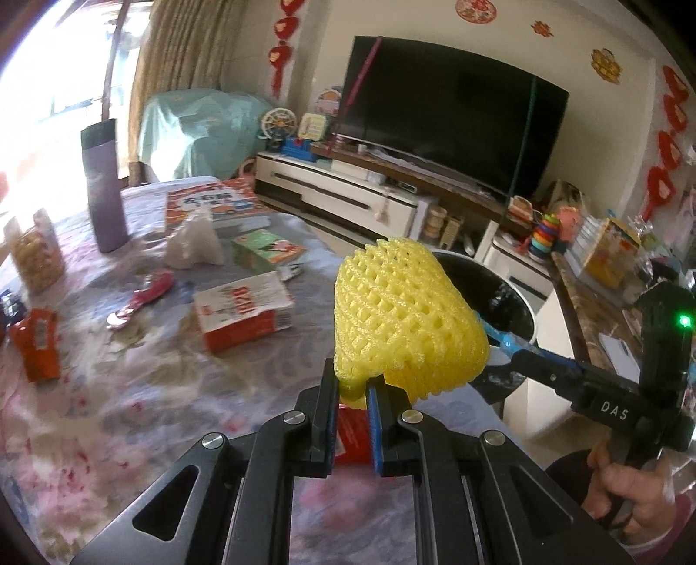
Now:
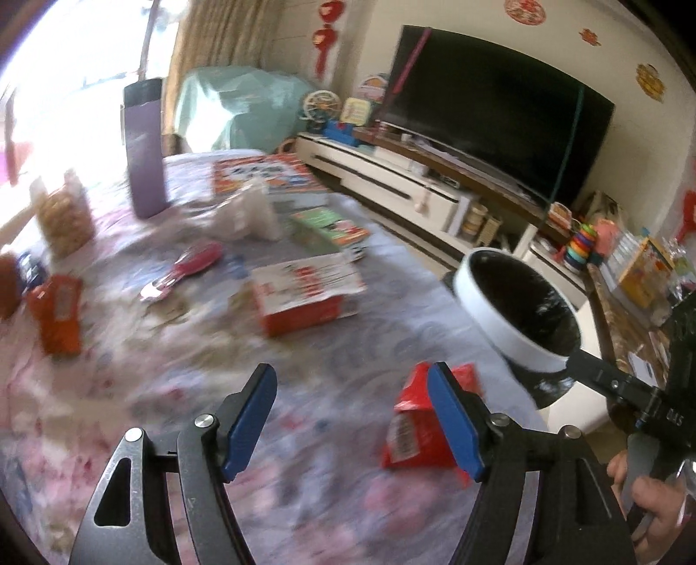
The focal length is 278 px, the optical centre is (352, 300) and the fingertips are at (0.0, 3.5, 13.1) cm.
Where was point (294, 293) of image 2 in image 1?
[230, 312]
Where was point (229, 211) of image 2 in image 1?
[177, 242]
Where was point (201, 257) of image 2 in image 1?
[155, 286]
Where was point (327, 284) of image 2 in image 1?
[259, 301]
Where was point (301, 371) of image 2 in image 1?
[240, 381]
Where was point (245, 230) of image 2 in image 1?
[192, 258]
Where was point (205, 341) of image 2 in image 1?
[160, 360]
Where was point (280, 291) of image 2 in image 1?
[218, 311]
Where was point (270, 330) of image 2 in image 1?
[210, 346]
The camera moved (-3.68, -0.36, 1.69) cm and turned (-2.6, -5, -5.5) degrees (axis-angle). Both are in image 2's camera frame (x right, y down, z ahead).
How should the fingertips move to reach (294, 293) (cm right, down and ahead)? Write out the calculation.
Same point in image 1: (230, 312)
Lens distortion: too large to triangulate
Depth by eye: about 19.5 cm
Right of the camera = (x - centre x) * depth / focal length = (294 - 352) * 19.5 / 278 = -4.1 cm
Down from the camera = (y - centre y) * depth / focal length = (293 - 300) * 19.5 / 278 = -0.5 cm
From the fingertips = (right, down, depth) - fingertips = (-4.1, -0.5, 19.5) - (0.0, 3.5, 13.1) = (-4.1, -4.0, 6.4) cm
If I closed now, would that point be between the fingertips? no
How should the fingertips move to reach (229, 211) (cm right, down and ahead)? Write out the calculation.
Same point in image 1: (177, 242)
Lens distortion: too large to triangulate
Depth by eye: about 26.4 cm
Right of the camera: about -13.1 cm
Down from the camera: about -9.4 cm
From the fingertips = (right, down, depth) - fingertips = (-13.1, -9.4, 26.4) - (0.0, 3.5, 13.1) = (-13.1, -12.9, 13.3) cm
If I closed now, would that point be between the fingertips? no
